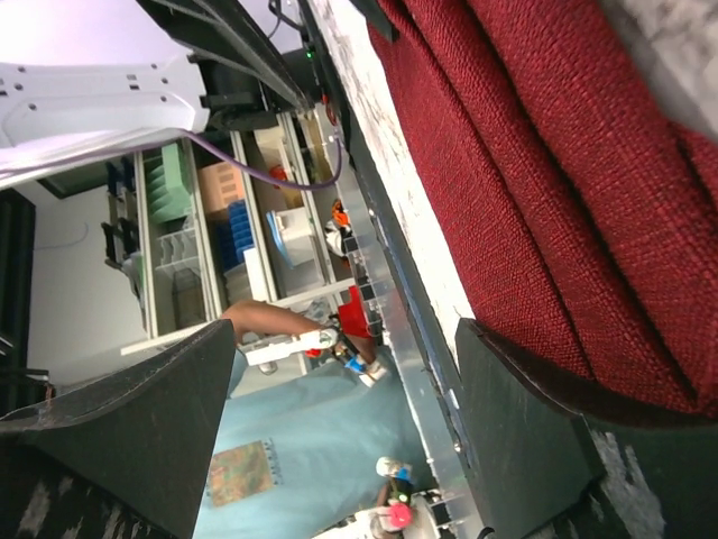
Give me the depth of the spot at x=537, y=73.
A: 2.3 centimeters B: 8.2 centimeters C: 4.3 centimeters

B

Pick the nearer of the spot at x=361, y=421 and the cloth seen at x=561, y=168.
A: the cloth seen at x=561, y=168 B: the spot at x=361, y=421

A

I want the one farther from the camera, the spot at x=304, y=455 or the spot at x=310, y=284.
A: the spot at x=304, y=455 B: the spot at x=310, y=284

B

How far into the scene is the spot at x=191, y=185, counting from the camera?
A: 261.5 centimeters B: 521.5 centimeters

A

